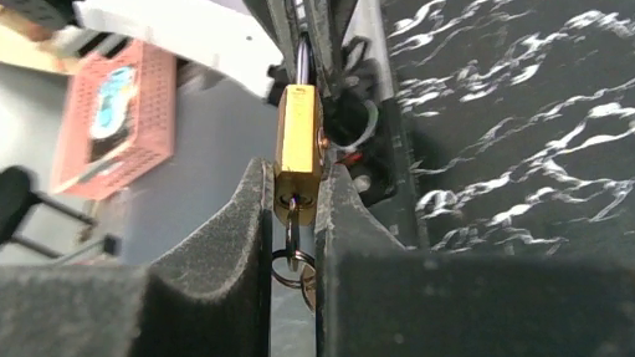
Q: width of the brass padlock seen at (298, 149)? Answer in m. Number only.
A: 0.011
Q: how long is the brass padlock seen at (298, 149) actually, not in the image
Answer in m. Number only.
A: 0.029
